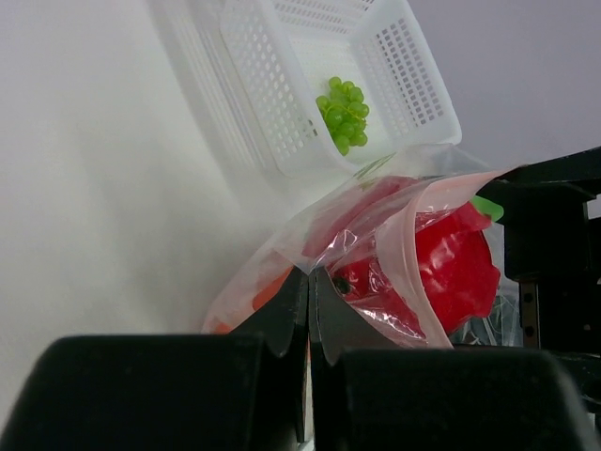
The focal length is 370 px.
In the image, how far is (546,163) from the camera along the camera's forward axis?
19.4cm

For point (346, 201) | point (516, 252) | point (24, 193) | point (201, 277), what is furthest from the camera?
point (201, 277)

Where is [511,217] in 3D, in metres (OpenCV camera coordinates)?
(0.125, -0.005, 0.222)

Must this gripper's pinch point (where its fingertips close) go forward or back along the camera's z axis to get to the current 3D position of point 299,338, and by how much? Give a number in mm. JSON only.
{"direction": "back", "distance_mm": 70}

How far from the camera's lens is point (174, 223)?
31.2 centimetres

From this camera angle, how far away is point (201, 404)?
0.03m

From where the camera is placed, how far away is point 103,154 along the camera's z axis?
0.29 m

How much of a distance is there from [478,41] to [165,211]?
62.2cm

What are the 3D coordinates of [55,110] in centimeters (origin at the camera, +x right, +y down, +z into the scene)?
(-18.7, -8.7, 27.3)

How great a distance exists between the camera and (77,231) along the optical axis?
0.26 meters

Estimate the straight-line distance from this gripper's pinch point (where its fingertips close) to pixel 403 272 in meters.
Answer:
0.04

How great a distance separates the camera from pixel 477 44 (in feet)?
2.11

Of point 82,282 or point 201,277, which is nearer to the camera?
point 82,282

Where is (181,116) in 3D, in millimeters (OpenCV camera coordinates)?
(-118, -104, 348)

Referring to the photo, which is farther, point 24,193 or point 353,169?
point 353,169

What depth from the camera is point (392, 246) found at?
140mm

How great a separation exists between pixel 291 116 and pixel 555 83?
0.50m

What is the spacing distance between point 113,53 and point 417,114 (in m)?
0.45

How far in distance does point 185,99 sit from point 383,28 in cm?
38.2

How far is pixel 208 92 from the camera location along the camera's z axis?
37.8cm

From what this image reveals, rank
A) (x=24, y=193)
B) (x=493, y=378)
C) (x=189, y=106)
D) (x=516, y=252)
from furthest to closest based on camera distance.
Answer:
(x=189, y=106)
(x=24, y=193)
(x=516, y=252)
(x=493, y=378)

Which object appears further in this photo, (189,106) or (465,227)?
(189,106)

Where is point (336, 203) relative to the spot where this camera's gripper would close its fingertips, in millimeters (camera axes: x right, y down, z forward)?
(13, -29, 13)

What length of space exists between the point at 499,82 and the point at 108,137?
0.64m

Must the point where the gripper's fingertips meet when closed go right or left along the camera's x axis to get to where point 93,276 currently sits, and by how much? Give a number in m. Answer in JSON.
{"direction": "left", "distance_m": 0.152}

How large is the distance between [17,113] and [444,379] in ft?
1.06

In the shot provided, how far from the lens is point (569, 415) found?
0.03m
